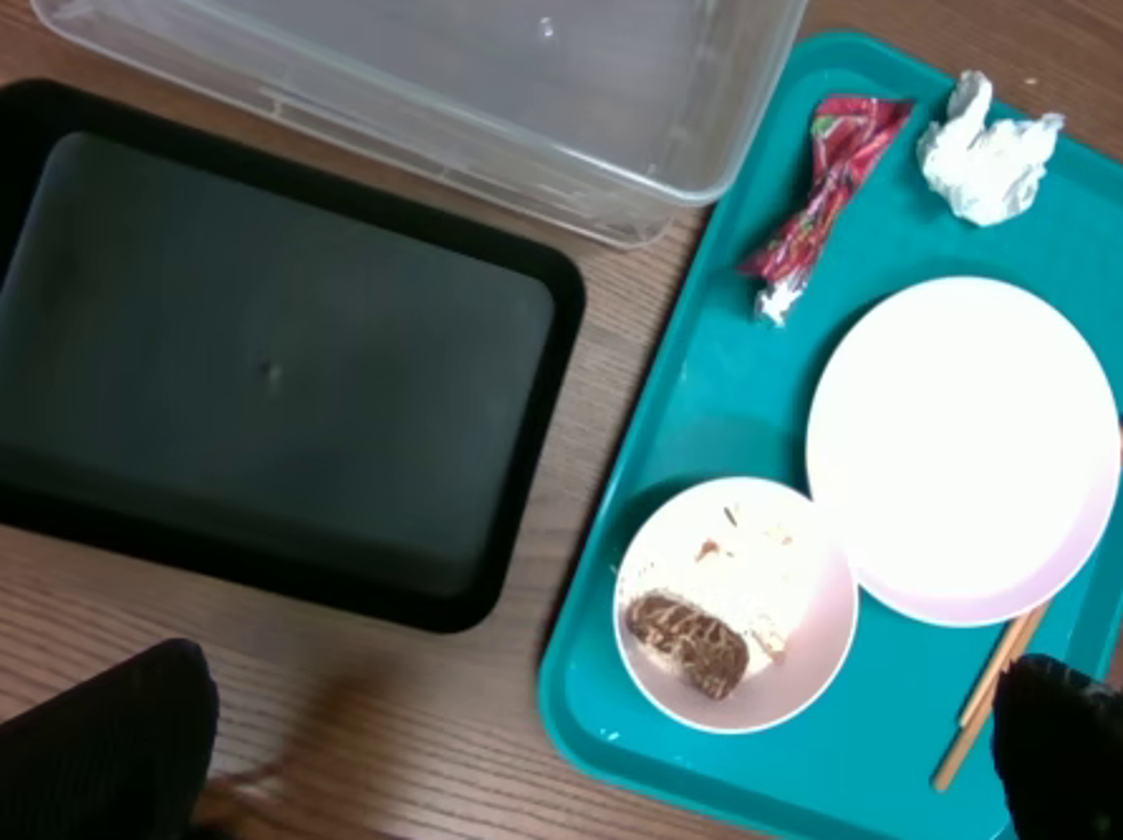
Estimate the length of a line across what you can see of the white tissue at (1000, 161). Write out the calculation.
Actual size ≈ 6.4 cm
Edge pixels: (933, 125), (1038, 181)
Apparent size = √((1038 − 933)² + (181 − 125)²) = 119 px
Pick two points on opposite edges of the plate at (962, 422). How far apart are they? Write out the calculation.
Actual size ≈ 18.8 cm
Edge pixels: (883, 300), (1048, 596)
Apparent size = √((1048 − 883)² + (596 − 300)²) = 339 px
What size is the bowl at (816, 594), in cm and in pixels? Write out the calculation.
Actual size ≈ 12.0 cm
Edge pixels: (677, 495), (788, 716)
Apparent size = √((788 − 677)² + (716 − 495)²) = 247 px
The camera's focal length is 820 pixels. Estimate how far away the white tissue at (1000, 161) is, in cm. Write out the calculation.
Distance = focal length × actual size ÷ apparent size = 820 × 6.4 ÷ 119 = 44.1 cm
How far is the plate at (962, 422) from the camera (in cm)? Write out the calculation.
Distance = focal length × actual size ÷ apparent size = 820 × 18.8 ÷ 339 = 45.5 cm
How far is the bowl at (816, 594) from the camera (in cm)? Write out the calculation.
Distance = focal length × actual size ÷ apparent size = 820 × 12.0 ÷ 247 = 39.8 cm
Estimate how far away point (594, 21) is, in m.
0.423
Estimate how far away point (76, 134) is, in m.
0.377
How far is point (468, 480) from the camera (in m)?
0.409
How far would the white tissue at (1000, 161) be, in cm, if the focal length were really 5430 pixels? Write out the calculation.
Distance = focal length × actual size ÷ apparent size = 5430 × 6.4 ÷ 119 = 292.0 cm
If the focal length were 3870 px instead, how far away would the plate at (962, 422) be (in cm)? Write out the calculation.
Distance = focal length × actual size ÷ apparent size = 3870 × 18.8 ÷ 339 = 214.6 cm
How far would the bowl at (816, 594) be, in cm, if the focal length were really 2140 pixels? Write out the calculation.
Distance = focal length × actual size ÷ apparent size = 2140 × 12.0 ÷ 247 = 104.0 cm
